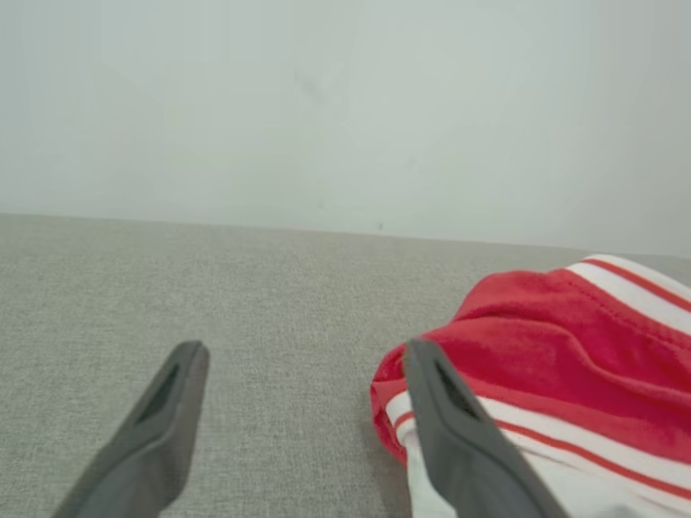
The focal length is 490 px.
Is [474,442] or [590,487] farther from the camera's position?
[590,487]

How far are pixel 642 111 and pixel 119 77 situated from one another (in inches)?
26.98

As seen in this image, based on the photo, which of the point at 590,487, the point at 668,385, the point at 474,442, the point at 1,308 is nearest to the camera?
the point at 474,442

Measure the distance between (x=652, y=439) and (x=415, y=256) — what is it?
25.8 centimetres

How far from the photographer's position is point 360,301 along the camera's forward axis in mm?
318

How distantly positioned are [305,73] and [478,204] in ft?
1.03

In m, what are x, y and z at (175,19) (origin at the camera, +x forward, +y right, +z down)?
(0.549, -0.190, -0.269)

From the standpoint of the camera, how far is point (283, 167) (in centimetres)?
65.8

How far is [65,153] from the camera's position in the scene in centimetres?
59.0

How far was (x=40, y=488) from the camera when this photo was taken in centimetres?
16.8

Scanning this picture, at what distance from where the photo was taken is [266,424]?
212 mm

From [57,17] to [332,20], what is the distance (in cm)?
30.6

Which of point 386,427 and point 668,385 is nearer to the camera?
point 668,385

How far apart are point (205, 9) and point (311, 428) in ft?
1.67

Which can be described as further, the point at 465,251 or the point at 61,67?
the point at 61,67

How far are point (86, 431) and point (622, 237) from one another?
2.759 feet

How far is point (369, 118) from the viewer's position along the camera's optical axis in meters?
0.65

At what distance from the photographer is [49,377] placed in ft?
0.70

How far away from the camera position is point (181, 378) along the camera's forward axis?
0.09 m

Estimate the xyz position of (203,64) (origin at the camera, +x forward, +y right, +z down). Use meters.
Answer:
(0.577, -0.166, -0.228)

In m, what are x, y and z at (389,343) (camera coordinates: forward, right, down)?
(0.280, 0.024, 0.047)

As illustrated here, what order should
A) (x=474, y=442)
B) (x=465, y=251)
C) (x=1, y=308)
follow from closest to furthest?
1. (x=474, y=442)
2. (x=1, y=308)
3. (x=465, y=251)

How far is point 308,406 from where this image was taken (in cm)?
22.7
